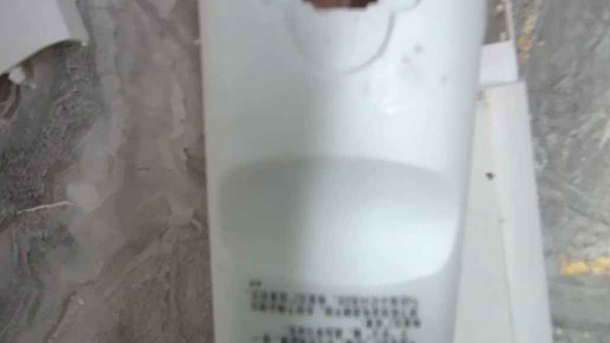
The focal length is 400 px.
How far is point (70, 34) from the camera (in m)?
0.141
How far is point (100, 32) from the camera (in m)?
0.146
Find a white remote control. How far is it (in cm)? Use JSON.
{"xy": [339, 159], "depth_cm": 6.7}
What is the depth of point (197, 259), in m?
0.150
